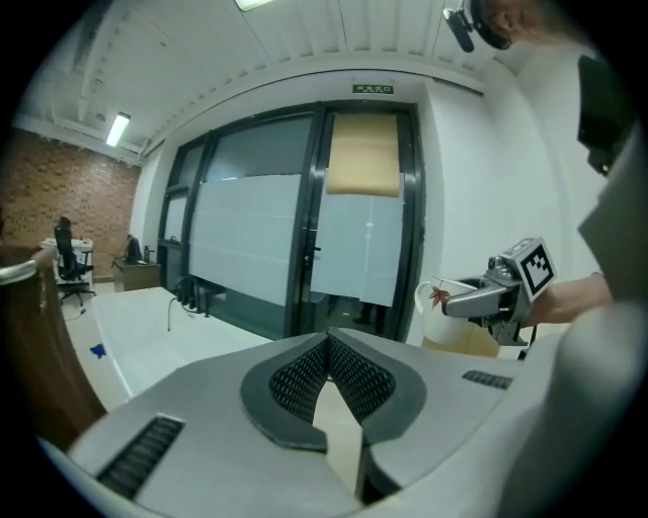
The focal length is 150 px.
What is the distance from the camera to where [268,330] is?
1.345 meters

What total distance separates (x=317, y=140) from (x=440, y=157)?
3.271 feet

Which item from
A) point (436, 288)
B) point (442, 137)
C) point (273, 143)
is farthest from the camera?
point (273, 143)

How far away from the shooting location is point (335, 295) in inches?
46.89

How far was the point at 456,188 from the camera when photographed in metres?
0.670

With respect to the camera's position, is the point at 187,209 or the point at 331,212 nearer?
the point at 331,212

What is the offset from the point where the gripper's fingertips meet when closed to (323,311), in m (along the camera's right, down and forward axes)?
(-0.030, 0.388, 1.110)

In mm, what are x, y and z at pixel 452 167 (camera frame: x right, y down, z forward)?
(737, -531, 667)

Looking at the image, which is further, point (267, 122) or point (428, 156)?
point (267, 122)

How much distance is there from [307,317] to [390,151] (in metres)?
1.550

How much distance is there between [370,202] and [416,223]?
0.375 m

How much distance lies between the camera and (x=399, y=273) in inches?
41.22

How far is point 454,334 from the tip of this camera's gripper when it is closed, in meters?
0.195

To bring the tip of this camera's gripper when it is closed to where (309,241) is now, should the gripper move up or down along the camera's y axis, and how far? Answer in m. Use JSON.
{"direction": "up", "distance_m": 0.186}

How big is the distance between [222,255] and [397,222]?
5.592 ft

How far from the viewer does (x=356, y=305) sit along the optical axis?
45.58 inches

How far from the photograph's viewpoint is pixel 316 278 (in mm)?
1210

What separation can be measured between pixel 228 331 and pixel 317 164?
55.42 inches

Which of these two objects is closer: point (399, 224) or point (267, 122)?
point (399, 224)

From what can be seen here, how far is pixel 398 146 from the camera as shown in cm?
102.3

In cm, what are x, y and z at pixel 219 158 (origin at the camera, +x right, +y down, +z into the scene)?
(-140.1, -130.8, 155.3)

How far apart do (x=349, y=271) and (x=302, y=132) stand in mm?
1479

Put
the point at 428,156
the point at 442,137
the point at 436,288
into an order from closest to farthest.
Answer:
the point at 436,288 → the point at 442,137 → the point at 428,156

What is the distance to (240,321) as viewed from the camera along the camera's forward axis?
1.429m

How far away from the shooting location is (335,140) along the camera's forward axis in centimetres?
113.7

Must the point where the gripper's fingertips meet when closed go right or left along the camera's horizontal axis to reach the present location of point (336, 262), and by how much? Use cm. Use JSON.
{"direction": "right", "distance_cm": 7.3}

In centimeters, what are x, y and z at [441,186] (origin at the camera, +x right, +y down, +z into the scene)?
(66.7, -41.1, 71.1)
